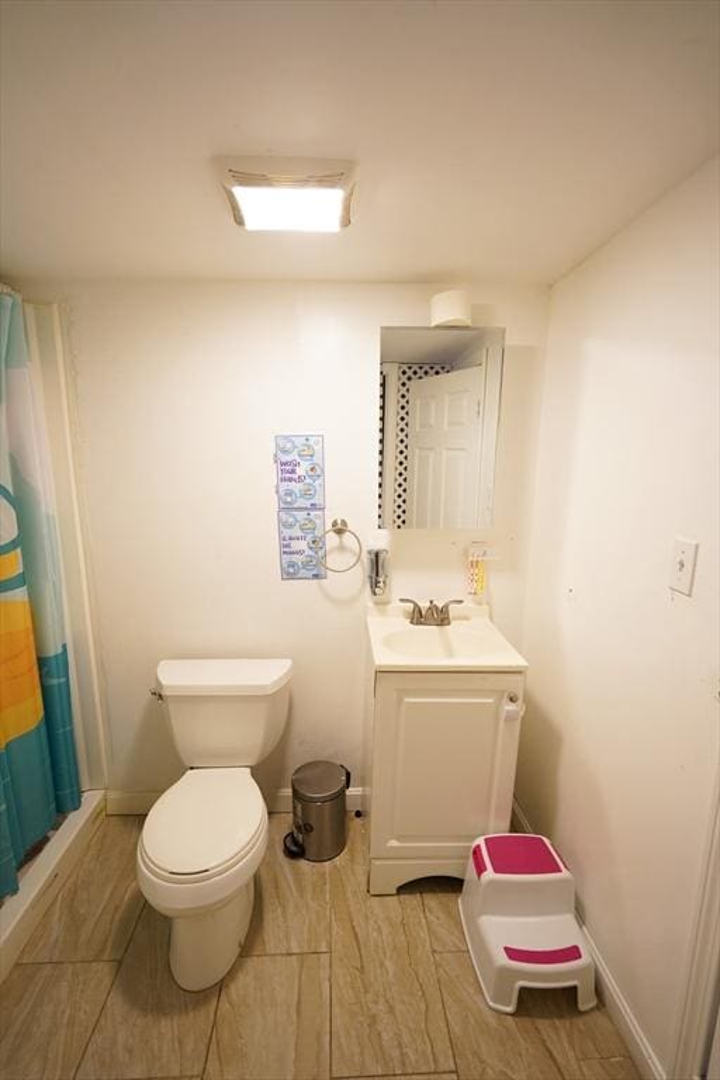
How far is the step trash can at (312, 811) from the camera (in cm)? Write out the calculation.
Edges: (325, 760), (312, 862)
True size ≈ 39.5 cm
Size in the image = √((325 − 312)² + (862 − 760)²) = 103 px
Focal length ≈ 410 px
Depth = focal length × true size / size in the image = 410 × 39.5 / 103 = 157.2 cm
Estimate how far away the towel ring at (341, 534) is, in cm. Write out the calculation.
Edges: (341, 518), (341, 574)
True size ≈ 22.1 cm
Size in the image = 574 − 518 = 56 px
Depth = focal length × true size / size in the image = 410 × 22.1 / 56 = 161.8 cm
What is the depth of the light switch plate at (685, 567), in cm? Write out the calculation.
Edges: (687, 538), (679, 594)
True size ≈ 12.7 cm
Size in the image = √((687 − 679)² + (594 − 538)²) = 57 px
Depth = focal length × true size / size in the image = 410 × 12.7 / 57 = 91.4 cm
